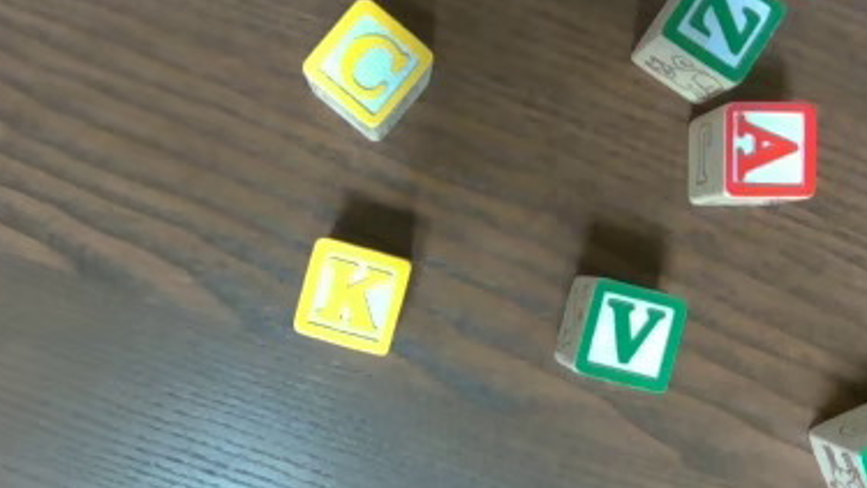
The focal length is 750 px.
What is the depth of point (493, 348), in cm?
25.9
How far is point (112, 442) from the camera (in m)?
0.256
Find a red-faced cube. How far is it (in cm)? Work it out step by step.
Position in the image: (757, 139)
Opposite edges: (753, 102), (753, 204)
Size in pixels = 204 - 102 = 102 px
Physical size ≈ 3.1 cm
Distance from the camera = focal length · physical size / size in pixels = 750 · 3.1 / 102 = 22.8 cm
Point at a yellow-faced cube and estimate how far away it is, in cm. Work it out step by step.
Position in the image: (354, 287)
Opposite edges: (303, 283), (399, 310)
Size in pixels = √((399 - 303)² + (310 - 283)²) = 100 px
Physical size ≈ 3.0 cm
Distance from the camera = focal length · physical size / size in pixels = 750 · 3.0 / 100 = 22.5 cm
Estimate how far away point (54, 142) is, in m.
0.254
